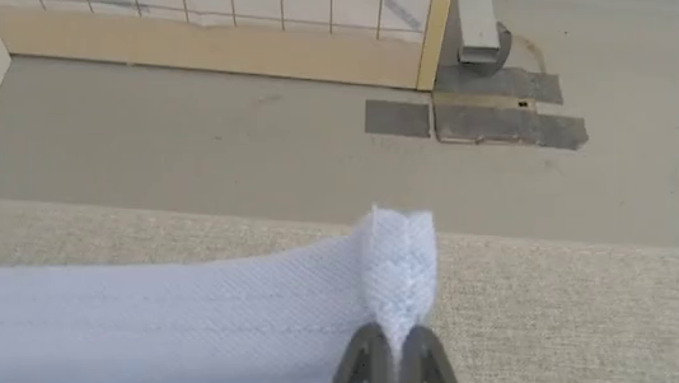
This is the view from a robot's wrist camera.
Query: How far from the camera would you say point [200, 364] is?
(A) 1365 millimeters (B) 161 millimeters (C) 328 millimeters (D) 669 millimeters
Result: (B)
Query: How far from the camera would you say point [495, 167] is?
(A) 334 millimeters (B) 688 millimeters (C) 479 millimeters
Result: (B)
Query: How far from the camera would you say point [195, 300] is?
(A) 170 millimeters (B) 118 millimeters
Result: (A)
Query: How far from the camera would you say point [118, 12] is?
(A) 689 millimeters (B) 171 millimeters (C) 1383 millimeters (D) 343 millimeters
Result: (A)
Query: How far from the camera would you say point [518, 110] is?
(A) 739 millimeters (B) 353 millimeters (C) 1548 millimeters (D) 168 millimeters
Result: (A)
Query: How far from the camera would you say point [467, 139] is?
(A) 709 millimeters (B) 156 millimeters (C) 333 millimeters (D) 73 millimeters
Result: (A)
